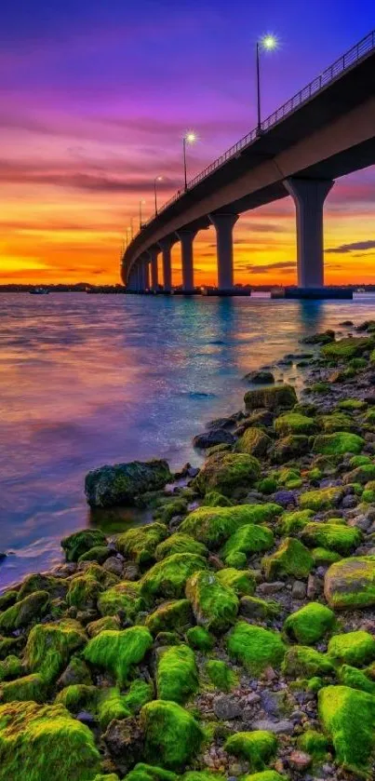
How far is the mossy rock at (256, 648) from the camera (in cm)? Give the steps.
Edges: (226, 638), (283, 659)
Actual size ≈ 33.2 cm
Size in pixels = √((283 - 226)² + (659 - 638)²) = 61 px
Focal length ≈ 580 px
Distance from the camera = focal length × actual size / size in pixels = 580 × 33.2 / 61 = 315.7 cm
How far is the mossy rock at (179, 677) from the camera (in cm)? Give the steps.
Edges: (180, 644), (180, 703)
Actual size ≈ 30.1 cm
Size in pixels = 703 - 644 = 59 px
Distance from the camera = focal length × actual size / size in pixels = 580 × 30.1 / 59 = 295.9 cm
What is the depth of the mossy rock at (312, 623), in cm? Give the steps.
Edges: (326, 606), (293, 640)
Actual size ≈ 27.3 cm
Size in pixels = √((326 - 293)² + (640 - 606)²) = 47 px
Distance from the camera = focal length × actual size / size in pixels = 580 × 27.3 / 47 = 336.9 cm
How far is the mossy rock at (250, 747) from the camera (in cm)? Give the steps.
Edges: (224, 748), (277, 748)
Actual size ≈ 22.4 cm
Size in pixels = 277 - 224 = 53 px
Distance from the camera = focal length × actual size / size in pixels = 580 × 22.4 / 53 = 245.1 cm
